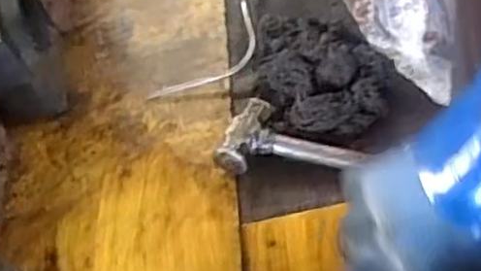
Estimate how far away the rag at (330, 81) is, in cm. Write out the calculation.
Edges: (253, 83), (391, 82)
Actual size ≈ 19.5 cm
Size in the image = √((391 - 253)² + (83 - 82)²) = 138 px
Focal length ≈ 710 px
Distance = focal length × actual size / size in the image = 710 × 19.5 / 138 = 100.3 cm
